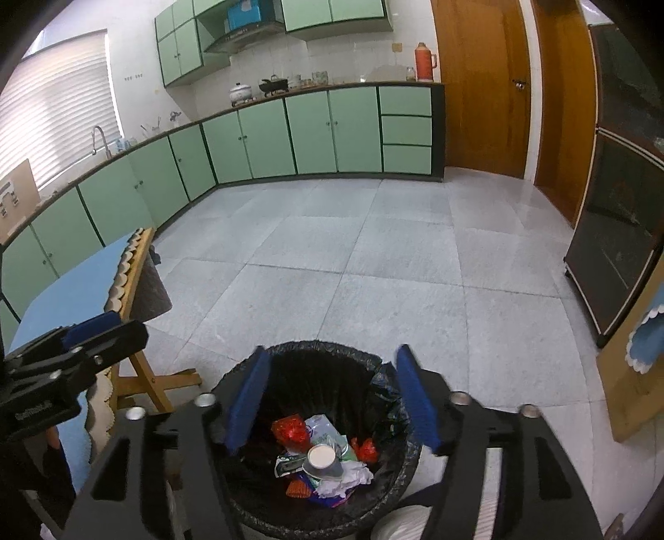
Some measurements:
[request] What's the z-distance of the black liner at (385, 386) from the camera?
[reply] 1.2 ft.
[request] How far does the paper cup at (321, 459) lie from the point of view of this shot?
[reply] 1.2 ft.
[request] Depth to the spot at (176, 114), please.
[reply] 6.5 ft.
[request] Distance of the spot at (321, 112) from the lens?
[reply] 5.3 ft.
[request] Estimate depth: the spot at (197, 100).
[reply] 7.1 ft.
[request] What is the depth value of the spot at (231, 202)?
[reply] 6.3 ft.
